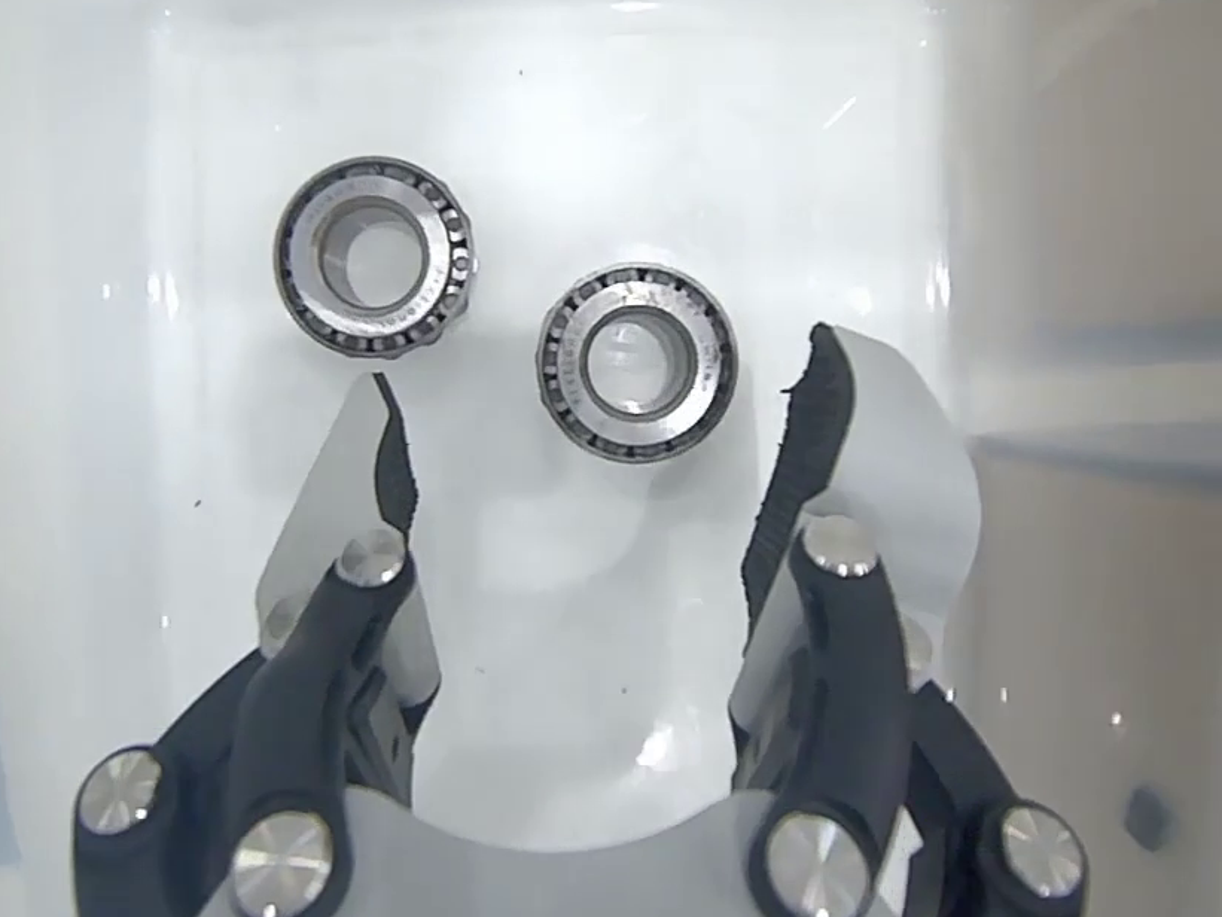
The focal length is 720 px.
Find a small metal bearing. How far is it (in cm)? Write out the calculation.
Position in the image: (384, 311)
Edge pixels: (276, 258), (475, 258)
Apparent size = 475 - 276 = 199 px
Real size ≈ 3.7 cm
Depth = focal length × real size / apparent size = 720 × 3.7 / 199 = 13.4 cm
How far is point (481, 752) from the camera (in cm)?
15.3
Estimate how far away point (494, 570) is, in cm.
15.2
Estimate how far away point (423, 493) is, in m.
0.151
